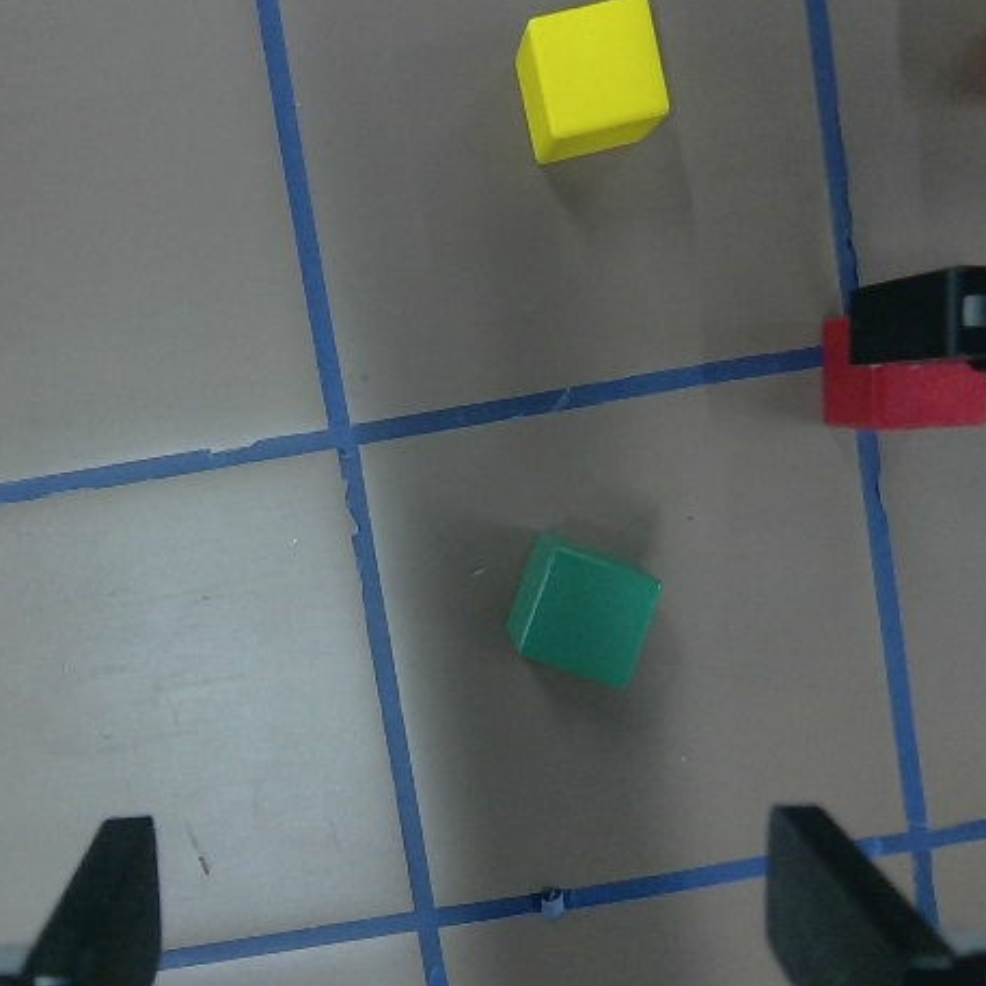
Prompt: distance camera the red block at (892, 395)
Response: The red block at (892, 395) sits about 41.6cm away.

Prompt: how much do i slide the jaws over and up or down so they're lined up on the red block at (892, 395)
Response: Slide 20.0cm right and 6.1cm up.

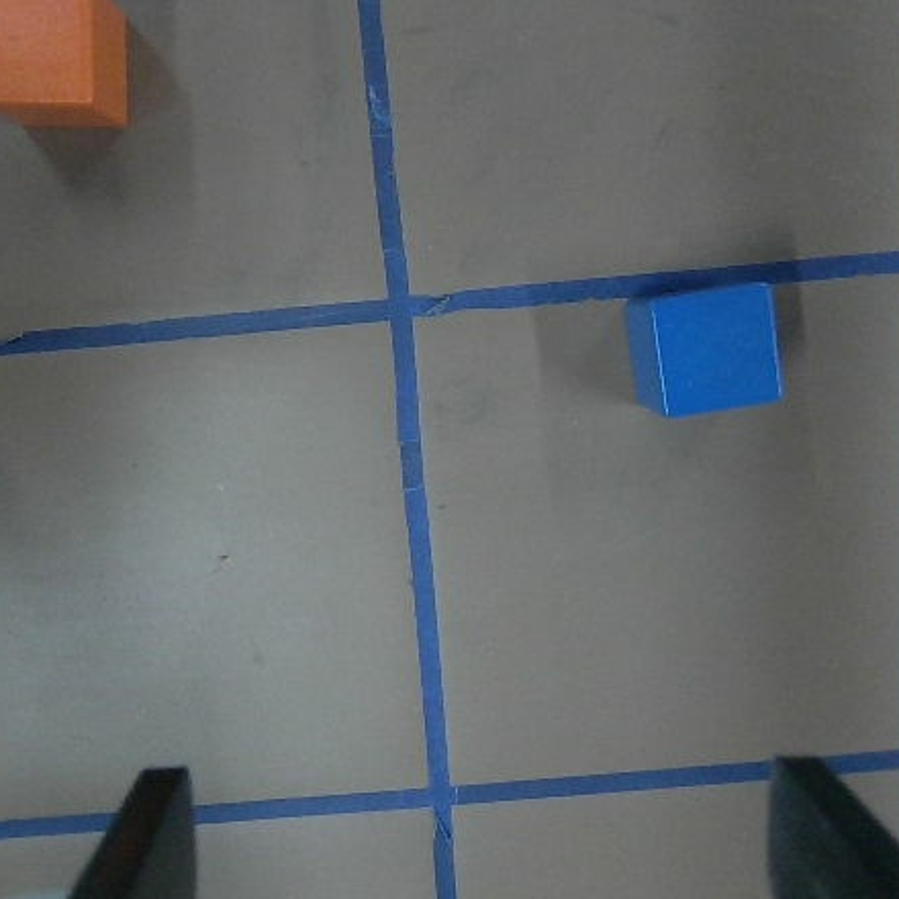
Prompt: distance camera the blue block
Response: The blue block sits about 38.8cm away.

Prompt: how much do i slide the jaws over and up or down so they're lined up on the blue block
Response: Slide 10.9cm right and 7.0cm up.

